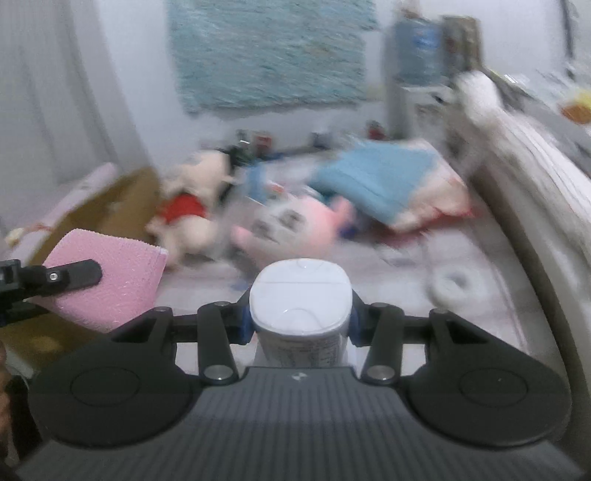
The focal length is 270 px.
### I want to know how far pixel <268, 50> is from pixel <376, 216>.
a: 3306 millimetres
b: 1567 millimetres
b

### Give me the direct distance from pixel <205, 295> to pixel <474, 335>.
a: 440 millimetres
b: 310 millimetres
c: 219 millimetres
b

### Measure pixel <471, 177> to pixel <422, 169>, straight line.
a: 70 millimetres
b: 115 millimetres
b

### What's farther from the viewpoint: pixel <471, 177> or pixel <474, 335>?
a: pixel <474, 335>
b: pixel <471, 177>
b

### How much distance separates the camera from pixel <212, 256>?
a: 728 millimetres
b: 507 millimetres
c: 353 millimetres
c

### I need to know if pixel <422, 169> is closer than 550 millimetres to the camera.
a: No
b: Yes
b

